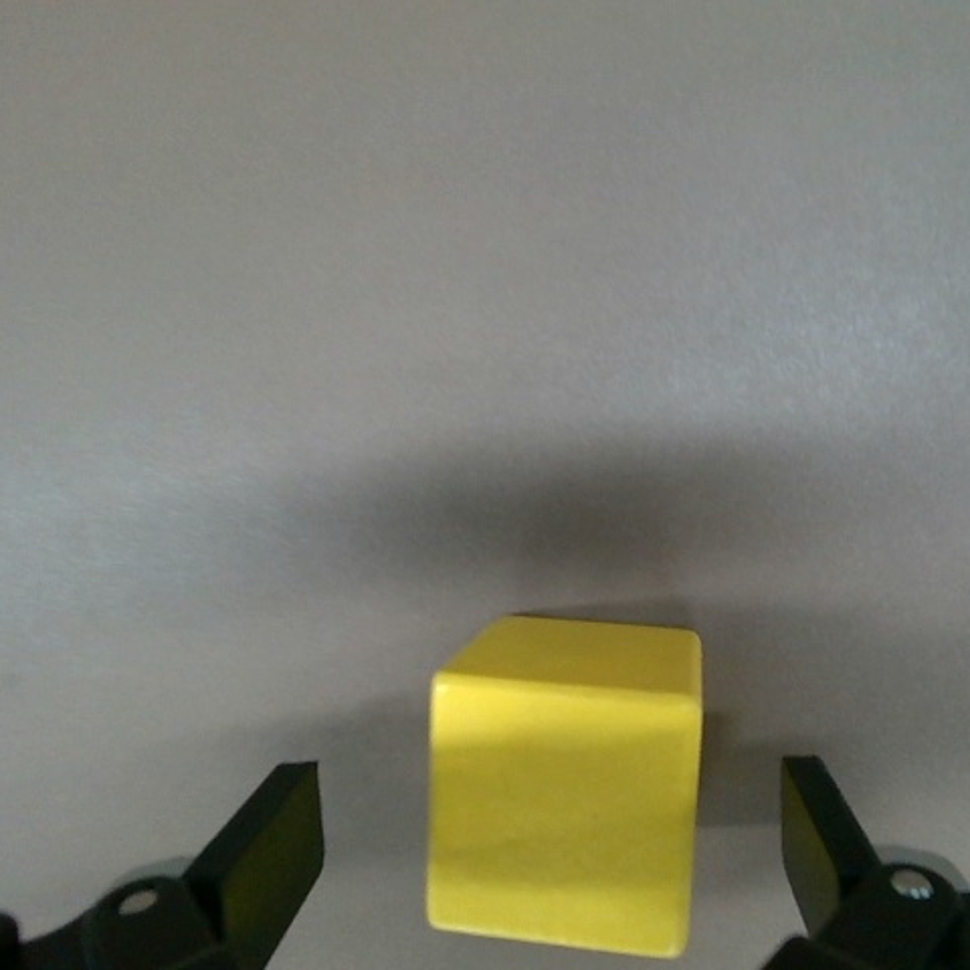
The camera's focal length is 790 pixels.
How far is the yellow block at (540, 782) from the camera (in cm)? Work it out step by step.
Actual span ~ 5.0 cm
Edges: (433, 776), (695, 793)
Span in the image = sqrt((695 - 433)**2 + (793 - 776)**2) = 263 px
Distance from the camera = focal length * actual span / span in the image = 790 * 5.0 / 263 = 15.0 cm
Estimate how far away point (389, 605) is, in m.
0.192
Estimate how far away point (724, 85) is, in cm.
17.5
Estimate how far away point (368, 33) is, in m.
0.183
